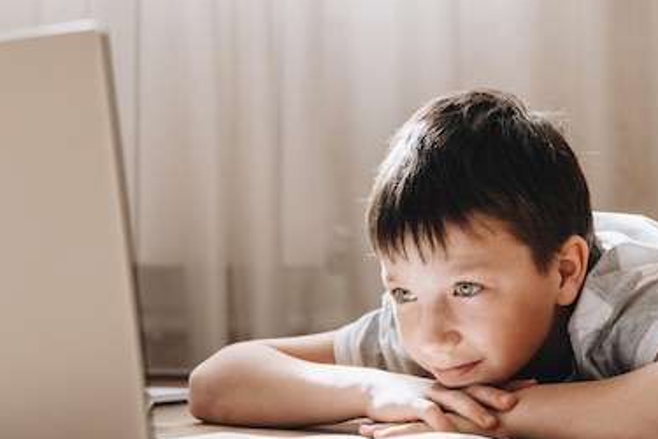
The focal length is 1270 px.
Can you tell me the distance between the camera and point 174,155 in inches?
86.3

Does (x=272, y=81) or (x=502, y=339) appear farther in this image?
(x=272, y=81)

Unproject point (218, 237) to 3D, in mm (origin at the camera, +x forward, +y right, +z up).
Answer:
(2170, -188, -32)

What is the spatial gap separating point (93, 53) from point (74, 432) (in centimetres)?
19

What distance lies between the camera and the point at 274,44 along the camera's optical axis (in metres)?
2.26

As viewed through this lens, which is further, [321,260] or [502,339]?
[321,260]

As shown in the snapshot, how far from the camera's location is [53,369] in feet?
2.11

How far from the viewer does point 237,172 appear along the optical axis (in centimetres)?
224

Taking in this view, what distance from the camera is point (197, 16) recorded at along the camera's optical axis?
2.19 metres

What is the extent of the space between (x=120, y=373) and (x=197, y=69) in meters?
1.61

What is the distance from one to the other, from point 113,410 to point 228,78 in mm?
1646

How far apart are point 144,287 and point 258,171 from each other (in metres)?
0.28

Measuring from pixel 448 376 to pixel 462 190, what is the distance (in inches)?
6.9

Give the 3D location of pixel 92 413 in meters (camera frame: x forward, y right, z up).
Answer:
(0.63, -0.12, -0.10)

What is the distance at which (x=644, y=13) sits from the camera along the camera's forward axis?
2.52 m

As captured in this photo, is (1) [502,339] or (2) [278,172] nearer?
(1) [502,339]

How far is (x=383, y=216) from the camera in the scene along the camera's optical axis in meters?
1.16

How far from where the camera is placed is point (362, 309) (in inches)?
89.5

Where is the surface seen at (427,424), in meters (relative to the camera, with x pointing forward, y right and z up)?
(1.14, 0.09, -0.18)

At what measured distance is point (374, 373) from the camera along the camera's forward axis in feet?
4.25

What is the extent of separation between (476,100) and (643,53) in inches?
54.3
